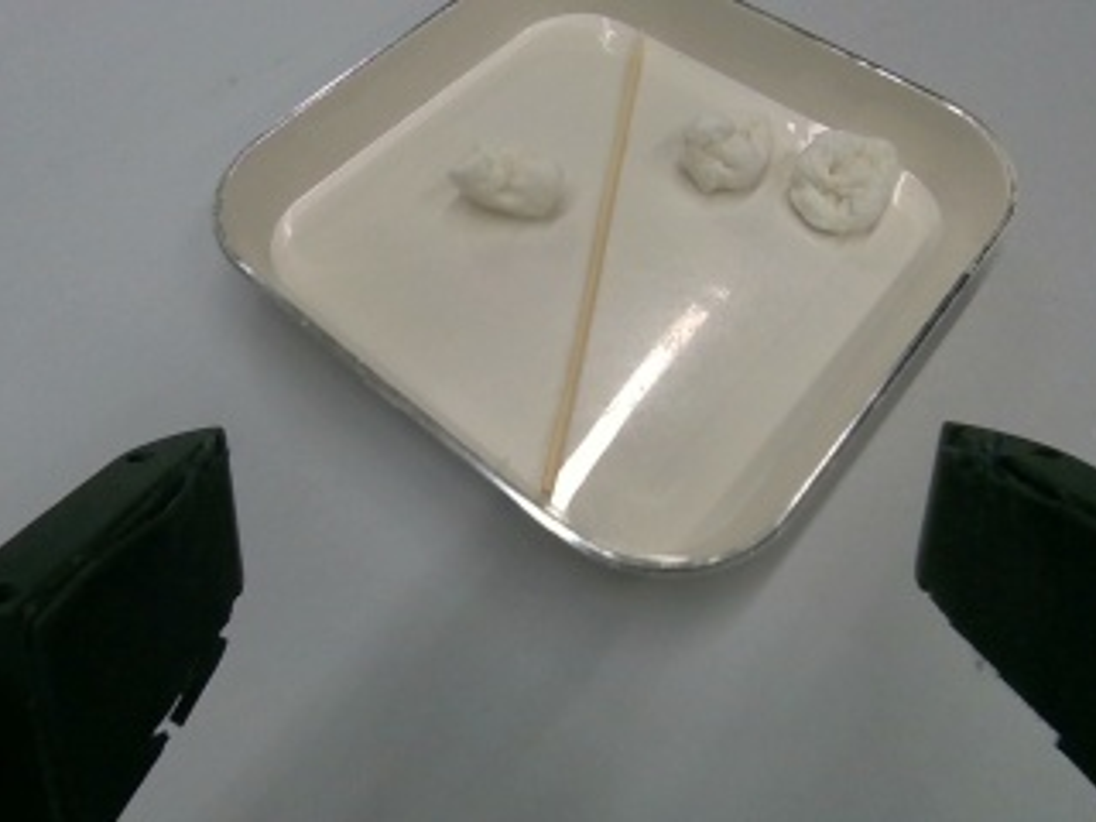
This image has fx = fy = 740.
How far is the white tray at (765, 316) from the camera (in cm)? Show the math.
Actual size ≈ 15.0 cm
Edges: (399, 44), (868, 406)
Size in the image = √((868 - 399)² + (406 - 44)²) = 592 px
Depth = focal length × actual size / size in the image = 740 × 15.0 / 592 = 18.8 cm
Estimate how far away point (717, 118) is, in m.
0.185
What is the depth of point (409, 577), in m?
0.148
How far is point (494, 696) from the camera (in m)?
0.137
